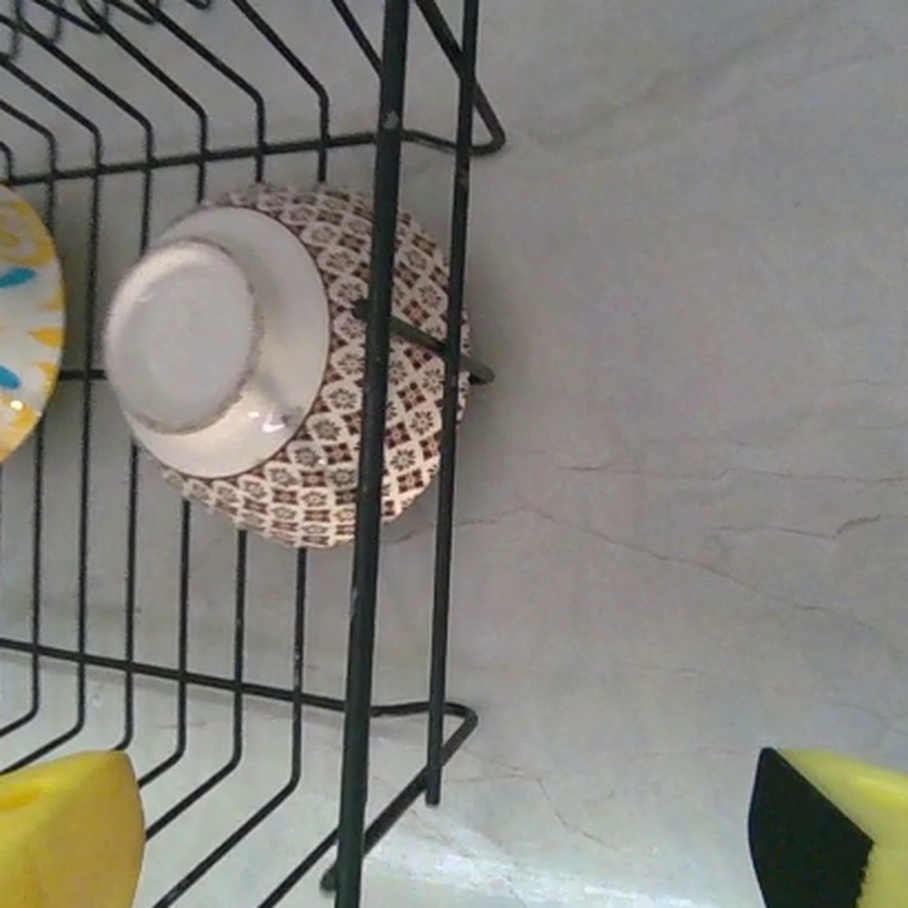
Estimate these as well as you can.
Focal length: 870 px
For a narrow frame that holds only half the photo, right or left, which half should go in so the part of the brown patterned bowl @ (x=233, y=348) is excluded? right
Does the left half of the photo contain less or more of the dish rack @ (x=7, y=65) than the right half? more
